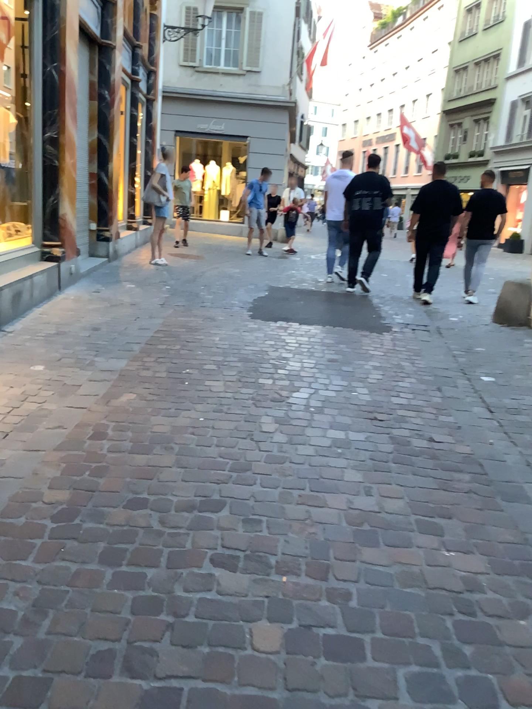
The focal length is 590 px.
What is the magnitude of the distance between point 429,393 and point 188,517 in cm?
217

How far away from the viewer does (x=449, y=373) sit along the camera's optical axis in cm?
436

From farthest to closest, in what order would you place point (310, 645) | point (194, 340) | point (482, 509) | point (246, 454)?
point (194, 340)
point (246, 454)
point (482, 509)
point (310, 645)

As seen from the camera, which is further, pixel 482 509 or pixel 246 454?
pixel 246 454

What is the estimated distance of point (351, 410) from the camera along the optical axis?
3.42 metres

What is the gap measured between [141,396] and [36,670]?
2020 millimetres

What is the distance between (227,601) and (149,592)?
0.24 metres

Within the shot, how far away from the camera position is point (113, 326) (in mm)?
4957

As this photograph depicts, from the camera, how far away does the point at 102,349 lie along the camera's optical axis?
14.1 ft

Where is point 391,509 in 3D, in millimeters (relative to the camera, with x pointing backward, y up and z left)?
(-2361, -649, -501)

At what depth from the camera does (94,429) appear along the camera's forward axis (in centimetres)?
294

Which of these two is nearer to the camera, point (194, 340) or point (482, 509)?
point (482, 509)

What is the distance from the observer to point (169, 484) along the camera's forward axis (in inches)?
96.0

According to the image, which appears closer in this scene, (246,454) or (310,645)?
(310,645)

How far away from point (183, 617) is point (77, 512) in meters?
0.70

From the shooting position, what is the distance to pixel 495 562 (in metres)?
2.08

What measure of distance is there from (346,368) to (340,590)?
2.46 m

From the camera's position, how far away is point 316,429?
310 centimetres

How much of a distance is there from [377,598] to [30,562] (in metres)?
1.11

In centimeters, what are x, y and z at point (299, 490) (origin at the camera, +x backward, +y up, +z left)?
(-246, -60, -14)

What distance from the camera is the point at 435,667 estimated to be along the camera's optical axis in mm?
1573

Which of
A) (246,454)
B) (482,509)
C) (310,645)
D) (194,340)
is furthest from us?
(194,340)

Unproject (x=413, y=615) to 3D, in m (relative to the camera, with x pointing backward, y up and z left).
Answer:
(-1.76, -0.80, -0.44)
